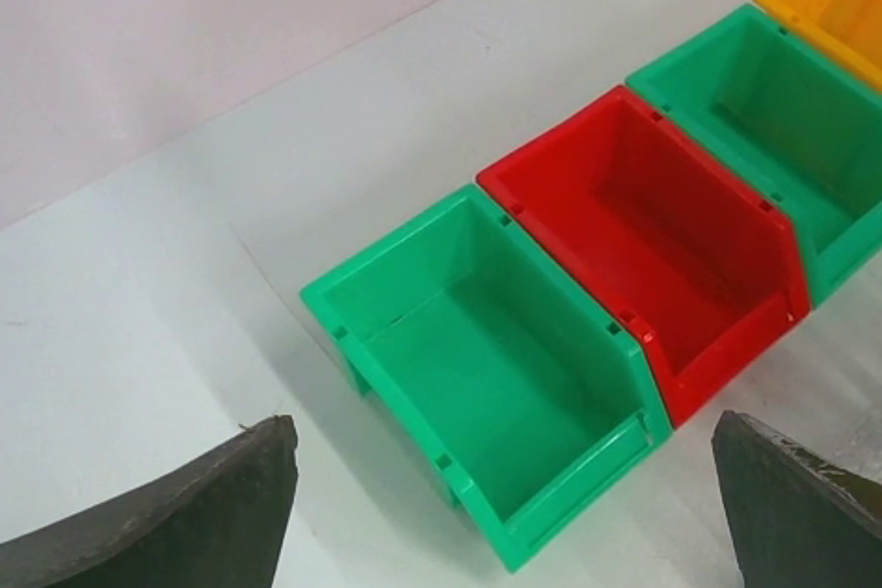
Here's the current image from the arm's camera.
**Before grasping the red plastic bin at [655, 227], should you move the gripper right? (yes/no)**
Yes.

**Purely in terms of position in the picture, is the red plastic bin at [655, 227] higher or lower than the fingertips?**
Higher.

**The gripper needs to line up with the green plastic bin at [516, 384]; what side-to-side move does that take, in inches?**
0.1 to the right

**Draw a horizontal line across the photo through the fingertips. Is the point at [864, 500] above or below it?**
Below.

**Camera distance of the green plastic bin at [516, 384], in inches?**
17.9

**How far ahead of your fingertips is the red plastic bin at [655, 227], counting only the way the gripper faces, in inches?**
12.2

